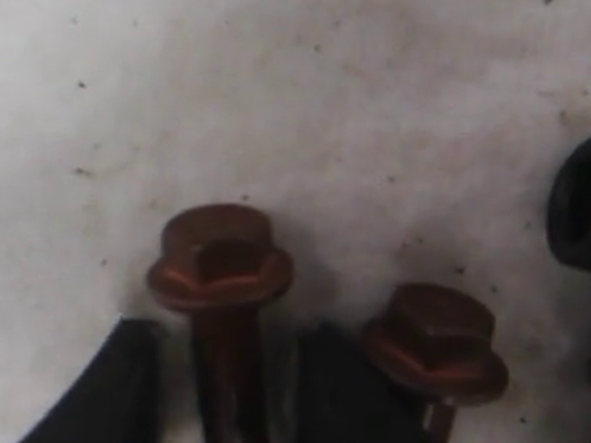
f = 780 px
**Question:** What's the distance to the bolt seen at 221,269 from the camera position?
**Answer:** 10.2 centimeters from the camera.

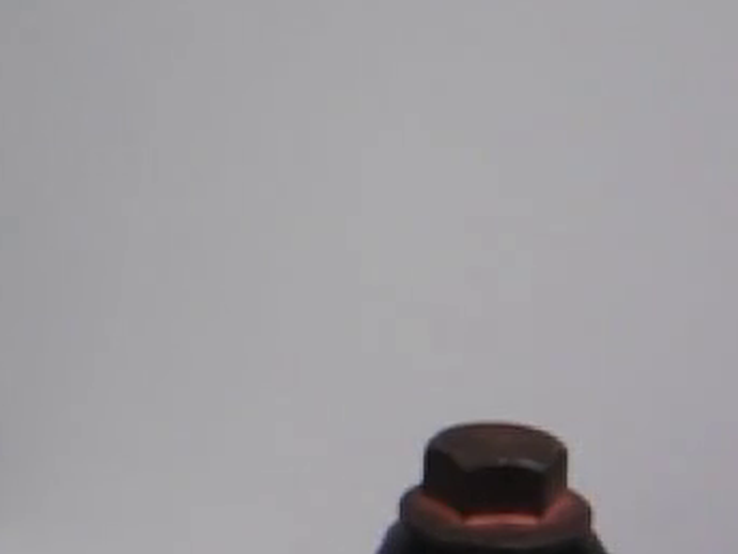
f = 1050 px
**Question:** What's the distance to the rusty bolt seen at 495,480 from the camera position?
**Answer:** 10.3 centimeters from the camera.

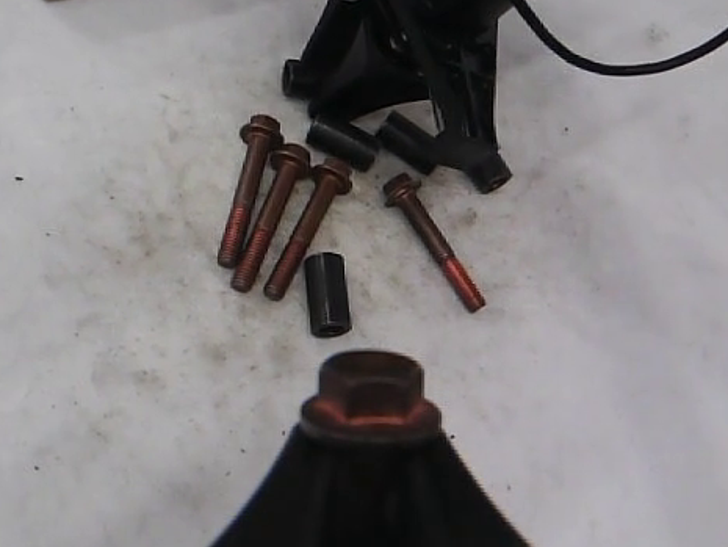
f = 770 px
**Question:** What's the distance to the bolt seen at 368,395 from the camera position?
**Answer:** 10.5 centimeters from the camera.

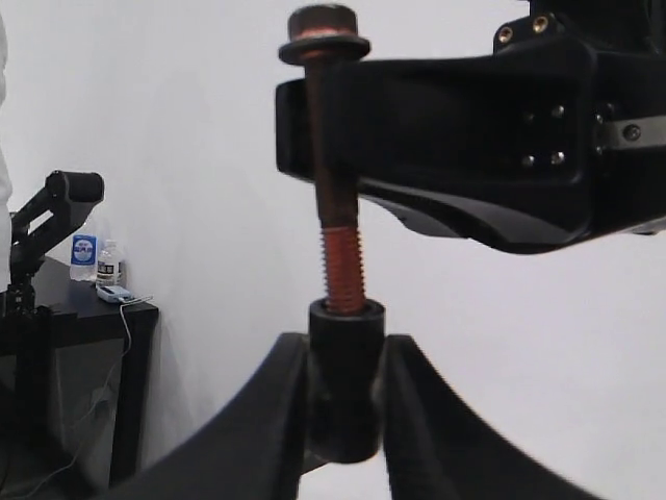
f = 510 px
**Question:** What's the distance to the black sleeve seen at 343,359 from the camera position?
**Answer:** 10.6 centimeters from the camera.

